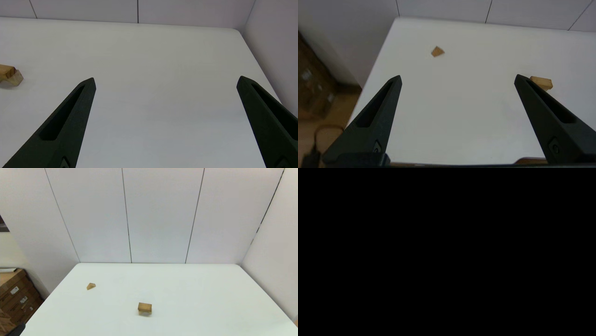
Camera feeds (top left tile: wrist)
I'm trying to figure out if the arched block at 8,79 or the surface at 220,134 is closer to the camera. Which? Answer in a sentence.
Between the arched block at 8,79 and the surface at 220,134, the one that comes first in depth is the surface at 220,134.
Between the surface at 120,62 and the surface at 64,134, which is further from where the shot was taken? Answer in a sentence.
Of the surface at 64,134 and the surface at 120,62, the more distant from the viewpoint is the surface at 120,62.
Taking depth into account, what's the distance between the arched block at 8,79 and the surface at 64,134? Answer in a sentence.
The Euclidean distance from the arched block at 8,79 to the surface at 64,134 measures 0.450 metres.
Compute the norm of the vector from the surface at 120,62 to the surface at 220,134. Answer in a sentence.
The 3D distance between the surface at 120,62 and the surface at 220,134 comes to 0.321 metres.
